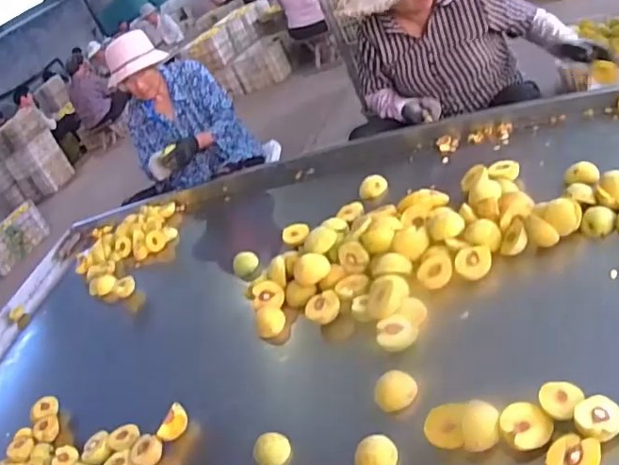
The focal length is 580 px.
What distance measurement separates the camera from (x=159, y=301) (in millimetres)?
1423

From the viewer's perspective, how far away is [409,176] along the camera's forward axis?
1.353 m

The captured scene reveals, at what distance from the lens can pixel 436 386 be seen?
78.6 cm

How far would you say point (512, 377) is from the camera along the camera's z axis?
0.719 m

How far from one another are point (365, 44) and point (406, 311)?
0.988 metres

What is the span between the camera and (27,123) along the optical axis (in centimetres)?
453.3

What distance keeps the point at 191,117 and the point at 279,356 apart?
1.251m

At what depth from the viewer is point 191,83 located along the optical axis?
199.1cm

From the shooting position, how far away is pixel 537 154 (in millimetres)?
1170

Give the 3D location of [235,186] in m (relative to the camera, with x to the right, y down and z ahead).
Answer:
(-0.225, -0.138, 1.744)

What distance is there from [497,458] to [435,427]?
0.292ft

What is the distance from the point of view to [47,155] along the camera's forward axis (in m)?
4.865

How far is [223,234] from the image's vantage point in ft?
5.131

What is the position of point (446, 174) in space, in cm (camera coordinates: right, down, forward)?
(30.5, -13.2, 127.9)

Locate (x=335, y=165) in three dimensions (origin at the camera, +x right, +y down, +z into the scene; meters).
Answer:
(0.067, -0.178, 1.537)
